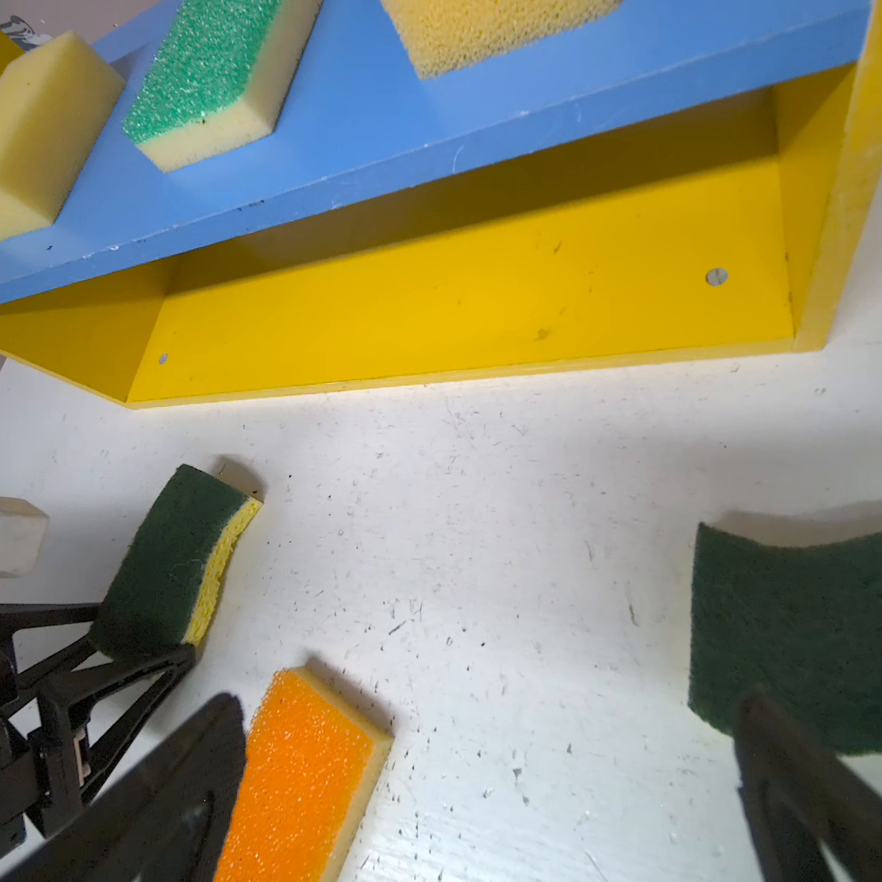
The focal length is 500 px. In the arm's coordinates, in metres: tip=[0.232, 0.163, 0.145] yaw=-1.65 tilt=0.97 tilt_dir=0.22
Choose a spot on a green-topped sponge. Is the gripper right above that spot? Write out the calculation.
Green-topped sponge: at (209, 99)
Spot straight below the gripper: (614, 696)
Offset right in the image ≈ -0.099 m
Offset up in the image ≈ 0.193 m
Image right, in the arm's axes = (cos(yaw), sin(yaw)) = (cos(-1.65), sin(-1.65)) = (-0.079, -0.997)
Image up, in the arm's axes = (-sin(yaw), cos(yaw)) = (0.997, -0.079)
Move = offset right × image right + offset up × image up = -0.099 × (-0.079, -0.997) + 0.193 × (0.997, -0.079) = (0.200, 0.083) m
New position = tip + move = (0.232, 0.163) + (0.200, 0.083) = (0.432, 0.246) m
Length of the move = √(0.200² + 0.083²) = 0.217 m
Lined up (within 0.02 m)? 0.217 ≥ 0.02, so no
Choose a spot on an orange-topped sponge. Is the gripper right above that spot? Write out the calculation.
Orange-topped sponge: at (317, 751)
Spot straight below the gripper: (614, 696)
Offset right in the image ≈ -0.137 m
Offset up in the image ≈ -0.021 m
Image right, in the arm's axes = (cos(yaw), sin(yaw)) = (cos(-1.65), sin(-1.65)) = (-0.079, -0.997)
Image up, in the arm's axes = (-sin(yaw), cos(yaw)) = (0.997, -0.079)
Move = offset right × image right + offset up × image up = -0.137 × (-0.079, -0.997) + (-0.021) × (0.997, -0.079) = (-0.010, 0.138) m
New position = tip + move = (0.232, 0.163) + (-0.010, 0.138) = (0.222, 0.301) m
Length of the move = √((-0.010)² + 0.138²) = 0.138 m
Lined up (within 0.02 m)? 0.138 ≥ 0.02, so no
